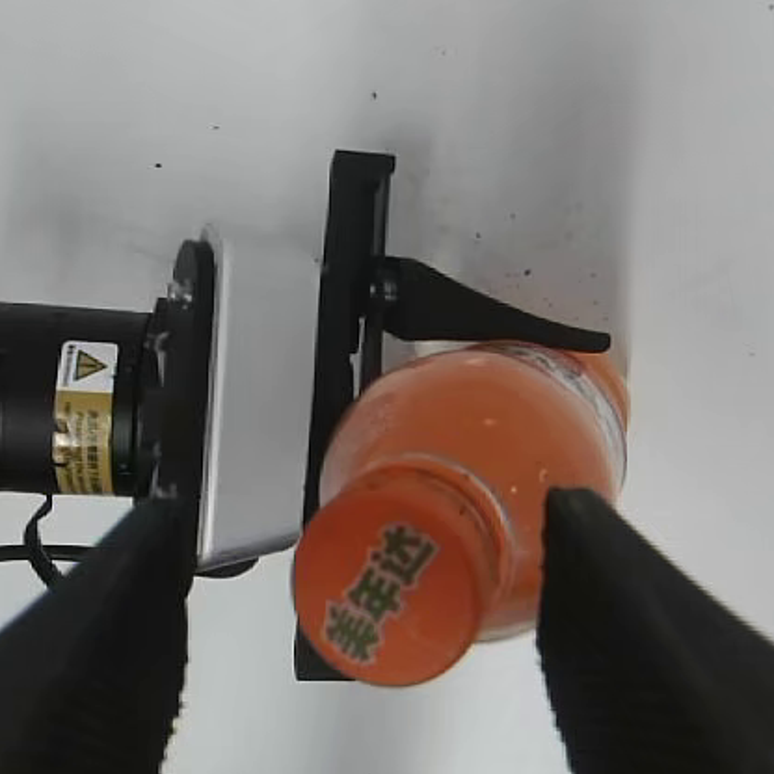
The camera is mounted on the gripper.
The separation between the fingertips and the orange cap at (x=393, y=559) measures 1 cm.
